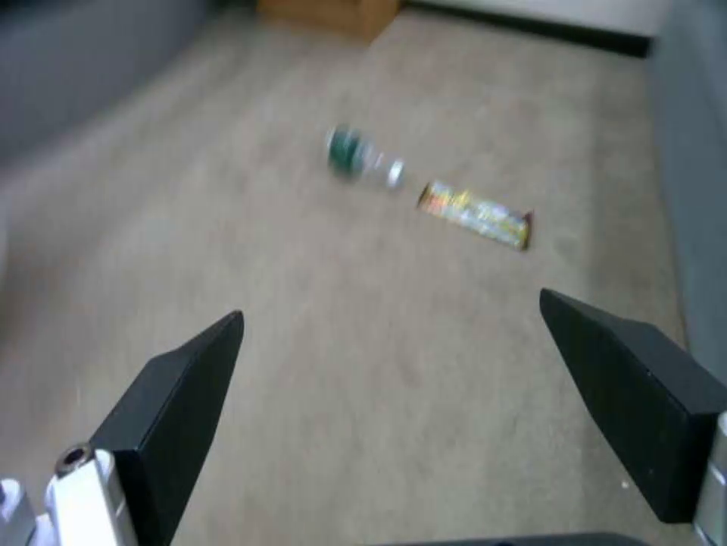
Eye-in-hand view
Ranking pixel column 475, row 482 and the bottle seen at column 356, row 155 by distance from the camera, which comes out farther? the bottle seen at column 356, row 155
How far back is pixel column 189, row 177 relative to pixel column 629, row 254, as seen by the camera? Roughly is fine. 11 centimetres
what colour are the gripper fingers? black
From where this photo was taken, how far away is the wrapper seen at column 476, row 214? Roughly is fine. 70 centimetres
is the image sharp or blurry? It's fairly blurry, especially toward the left side.
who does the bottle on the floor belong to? can't tell from a photo
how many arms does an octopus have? An octopus has eight arms.
